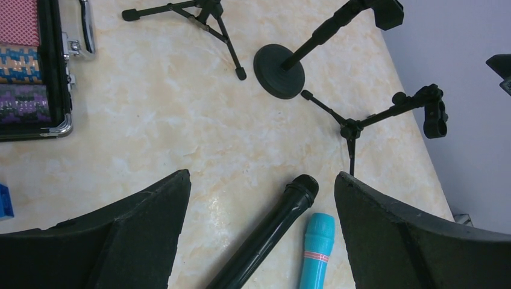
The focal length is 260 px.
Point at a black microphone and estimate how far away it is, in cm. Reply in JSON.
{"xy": [295, 201], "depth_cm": 38.7}
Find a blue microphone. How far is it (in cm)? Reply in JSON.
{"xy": [320, 234], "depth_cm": 39.5}
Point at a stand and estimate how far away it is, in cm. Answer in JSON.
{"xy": [279, 71], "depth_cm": 47.5}
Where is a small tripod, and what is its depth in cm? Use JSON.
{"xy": [134, 13], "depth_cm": 36.5}
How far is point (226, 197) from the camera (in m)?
0.38
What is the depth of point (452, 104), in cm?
70.5
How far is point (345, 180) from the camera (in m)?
0.13
